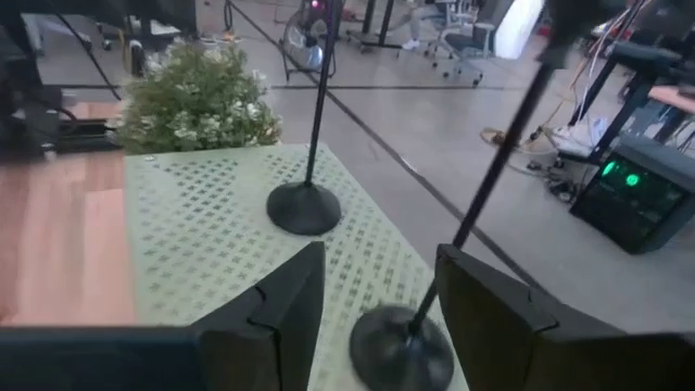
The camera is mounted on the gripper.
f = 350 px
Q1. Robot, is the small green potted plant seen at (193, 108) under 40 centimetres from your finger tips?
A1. Yes.

